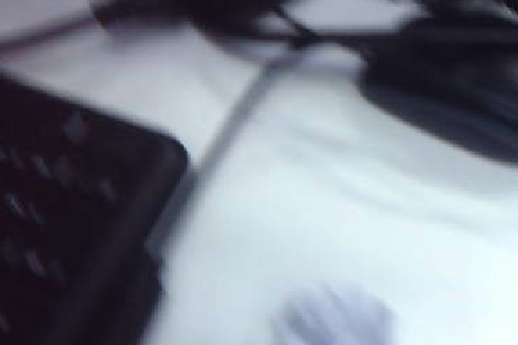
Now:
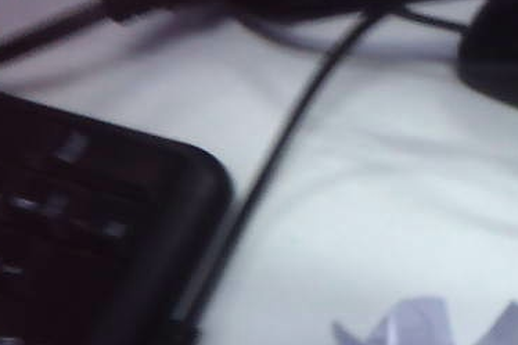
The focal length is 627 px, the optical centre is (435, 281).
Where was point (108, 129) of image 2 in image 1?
[100, 111]
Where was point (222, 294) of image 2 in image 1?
[179, 235]
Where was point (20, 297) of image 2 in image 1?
[40, 226]
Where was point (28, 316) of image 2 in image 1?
[47, 239]
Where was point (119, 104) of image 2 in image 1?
[101, 87]
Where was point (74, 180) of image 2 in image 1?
[76, 147]
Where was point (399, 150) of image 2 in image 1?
[312, 142]
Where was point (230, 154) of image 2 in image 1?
[187, 134]
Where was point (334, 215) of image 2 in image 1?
[262, 185]
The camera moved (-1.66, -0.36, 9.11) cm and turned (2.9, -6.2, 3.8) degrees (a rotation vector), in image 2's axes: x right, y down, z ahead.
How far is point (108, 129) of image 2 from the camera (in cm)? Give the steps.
In image 1: (100, 111)
Lens distortion: small
With the camera's turn undone = (100, 111) rotated by (-2.9, 6.2, -3.8) degrees = (177, 171)
Shift in x = 177 - 108 = 69 px
Pixels from centre = 177 - 435 = -258 px
Depth = (focal length * move right - pixels from centre * move ahead) / shift = (627 * (-1.66) - (-258) * 9.11) / 69 = (-1040.82 - (-2350.38)) / 69 = 1309.56 / 69 = 19.0 cm
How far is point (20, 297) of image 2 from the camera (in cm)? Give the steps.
In image 1: (40, 226)
Lens distortion: small
With the camera's turn undone = (40, 226) rotated by (-2.9, 6.2, -3.8) degrees = (128, 283)
Shift in x = 128 - 20 = 108 px
Pixels from centre = 128 - 435 = -307 px
Depth = (focal length * move right - pixels from centre * move ahead) / shift = (627 * (-1.66) - (-307) * 9.11) / 108 = (-1040.82 - (-2796.77)) / 108 = 1755.95 / 108 = 16.3 cm
